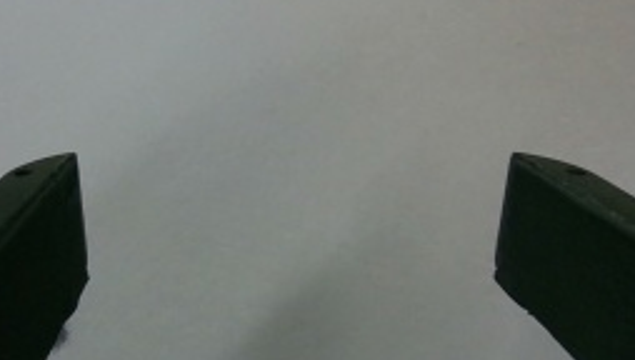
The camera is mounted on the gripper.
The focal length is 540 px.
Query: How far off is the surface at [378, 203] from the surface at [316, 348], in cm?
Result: Just about 4.6 cm.
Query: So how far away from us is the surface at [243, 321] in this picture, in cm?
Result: The camera is 15.2 cm from the surface at [243, 321].
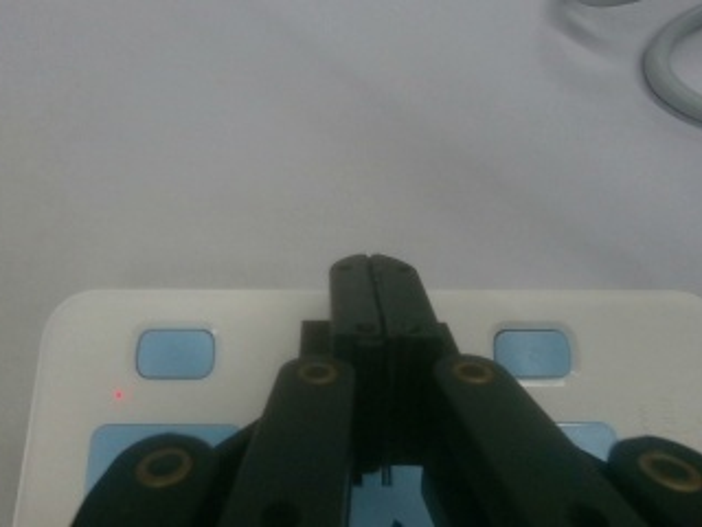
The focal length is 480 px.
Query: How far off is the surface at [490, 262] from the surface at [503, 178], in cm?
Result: Just about 2.9 cm.
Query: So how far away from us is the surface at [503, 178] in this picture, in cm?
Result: The camera is 16.1 cm from the surface at [503, 178].
